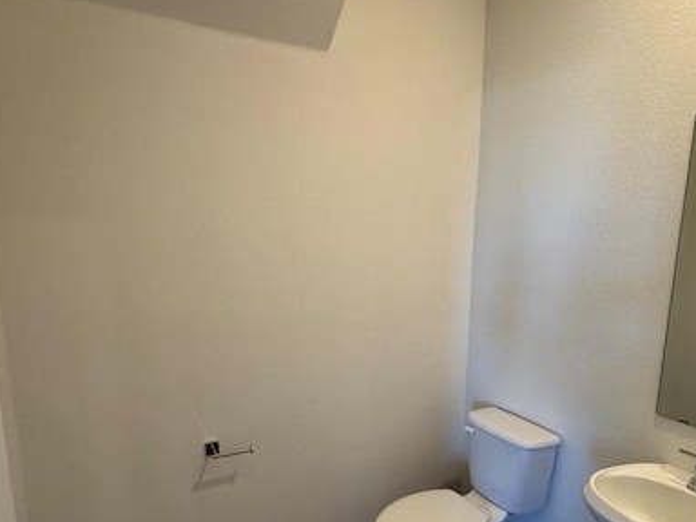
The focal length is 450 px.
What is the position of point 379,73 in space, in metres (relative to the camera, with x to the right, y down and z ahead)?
(0.13, -0.72, 1.91)

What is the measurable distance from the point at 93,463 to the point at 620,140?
2.11 m

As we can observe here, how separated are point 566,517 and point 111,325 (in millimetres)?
1876

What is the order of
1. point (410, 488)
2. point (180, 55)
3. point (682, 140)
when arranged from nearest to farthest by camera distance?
point (682, 140), point (180, 55), point (410, 488)

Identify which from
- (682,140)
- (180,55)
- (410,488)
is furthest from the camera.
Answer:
(410,488)

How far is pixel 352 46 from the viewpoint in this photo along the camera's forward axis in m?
1.86

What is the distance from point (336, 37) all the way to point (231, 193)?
28.4 inches

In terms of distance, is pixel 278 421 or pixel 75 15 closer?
pixel 75 15

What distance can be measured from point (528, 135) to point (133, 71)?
1.45 metres

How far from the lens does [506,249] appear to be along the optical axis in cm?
194

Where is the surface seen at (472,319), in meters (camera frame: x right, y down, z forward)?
(0.61, 0.31, 2.13)

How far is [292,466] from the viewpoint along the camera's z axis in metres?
1.82

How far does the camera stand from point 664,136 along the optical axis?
1.40m

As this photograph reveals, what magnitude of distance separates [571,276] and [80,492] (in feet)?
6.34

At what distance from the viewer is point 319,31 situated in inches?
69.3

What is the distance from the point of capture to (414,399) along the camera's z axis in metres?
2.06

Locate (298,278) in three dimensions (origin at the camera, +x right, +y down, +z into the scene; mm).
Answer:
(-195, 88, 1802)

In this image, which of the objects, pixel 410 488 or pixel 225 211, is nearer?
pixel 225 211

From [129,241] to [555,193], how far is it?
1.55 metres

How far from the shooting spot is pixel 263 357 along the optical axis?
176 centimetres

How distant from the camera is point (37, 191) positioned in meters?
1.45

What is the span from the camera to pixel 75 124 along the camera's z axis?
150 centimetres
